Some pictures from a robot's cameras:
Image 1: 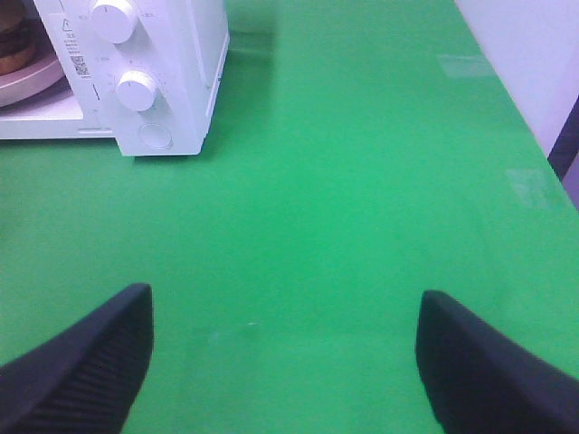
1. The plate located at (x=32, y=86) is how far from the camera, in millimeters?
535
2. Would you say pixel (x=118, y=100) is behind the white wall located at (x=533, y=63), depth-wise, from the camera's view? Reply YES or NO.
NO
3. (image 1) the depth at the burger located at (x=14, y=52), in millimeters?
589
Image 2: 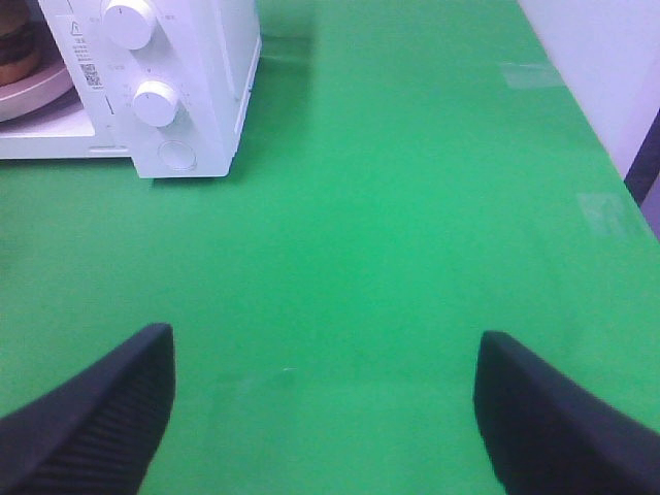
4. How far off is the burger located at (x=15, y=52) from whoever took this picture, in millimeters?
588
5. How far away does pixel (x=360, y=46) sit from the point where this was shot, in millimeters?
723
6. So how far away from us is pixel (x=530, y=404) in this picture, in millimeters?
96
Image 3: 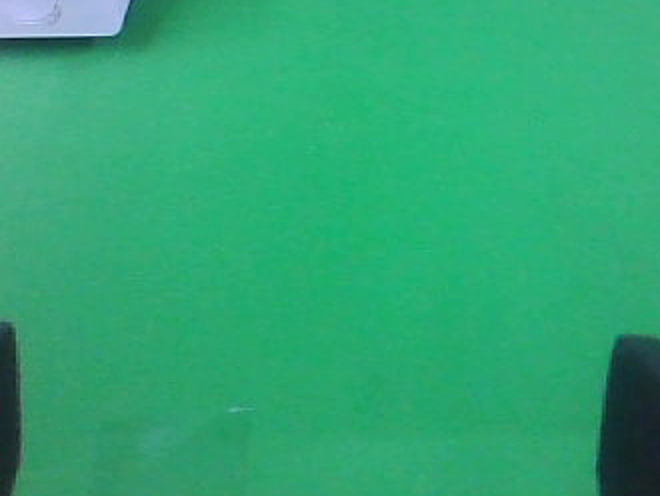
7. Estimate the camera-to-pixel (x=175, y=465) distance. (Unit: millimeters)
383
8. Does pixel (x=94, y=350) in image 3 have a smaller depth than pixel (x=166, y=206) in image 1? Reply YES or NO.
YES
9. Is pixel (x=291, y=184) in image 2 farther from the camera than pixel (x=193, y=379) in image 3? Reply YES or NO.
YES
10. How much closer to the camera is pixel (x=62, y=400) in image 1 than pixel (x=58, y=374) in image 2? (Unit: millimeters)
321
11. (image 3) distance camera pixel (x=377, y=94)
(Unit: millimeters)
497
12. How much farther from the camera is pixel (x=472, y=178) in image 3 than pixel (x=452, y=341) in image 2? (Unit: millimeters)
65
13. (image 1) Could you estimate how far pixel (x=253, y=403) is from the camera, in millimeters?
341
